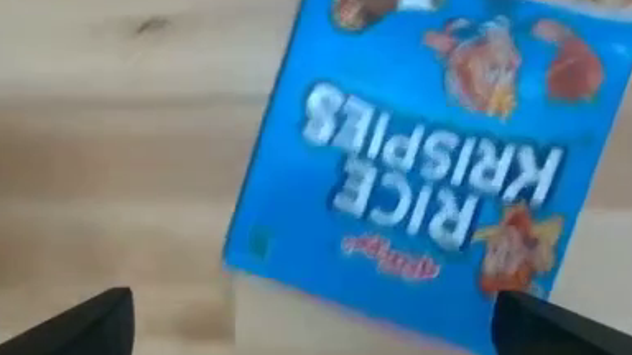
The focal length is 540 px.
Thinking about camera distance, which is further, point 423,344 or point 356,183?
point 423,344

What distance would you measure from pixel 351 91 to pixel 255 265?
1.85 inches

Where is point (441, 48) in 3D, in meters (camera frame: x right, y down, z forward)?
(0.028, -0.029, 0.127)

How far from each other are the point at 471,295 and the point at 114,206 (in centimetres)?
11.7

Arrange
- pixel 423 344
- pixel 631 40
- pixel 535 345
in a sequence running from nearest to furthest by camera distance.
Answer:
1. pixel 535 345
2. pixel 631 40
3. pixel 423 344

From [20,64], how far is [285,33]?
94mm

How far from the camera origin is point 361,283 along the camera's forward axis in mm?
125

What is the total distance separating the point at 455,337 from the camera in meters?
0.123

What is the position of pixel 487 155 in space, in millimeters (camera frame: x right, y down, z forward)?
(39, -5, 125)

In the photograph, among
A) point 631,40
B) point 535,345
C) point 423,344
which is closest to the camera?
point 535,345

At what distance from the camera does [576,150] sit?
12.5 cm

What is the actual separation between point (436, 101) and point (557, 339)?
60 millimetres

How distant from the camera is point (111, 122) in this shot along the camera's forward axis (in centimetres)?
17.7

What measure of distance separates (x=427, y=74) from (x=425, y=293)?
5.0 cm

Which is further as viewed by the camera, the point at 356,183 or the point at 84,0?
the point at 84,0

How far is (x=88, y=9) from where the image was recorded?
7.09 inches

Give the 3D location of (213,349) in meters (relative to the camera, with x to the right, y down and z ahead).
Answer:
(-0.034, 0.057, 0.170)

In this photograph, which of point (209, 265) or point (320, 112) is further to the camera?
point (209, 265)

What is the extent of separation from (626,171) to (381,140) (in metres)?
0.086

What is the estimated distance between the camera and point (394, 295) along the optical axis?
12.4 centimetres

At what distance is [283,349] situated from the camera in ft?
0.552

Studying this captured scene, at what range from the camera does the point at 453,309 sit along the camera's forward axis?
124mm

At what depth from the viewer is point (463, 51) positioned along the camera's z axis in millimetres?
127
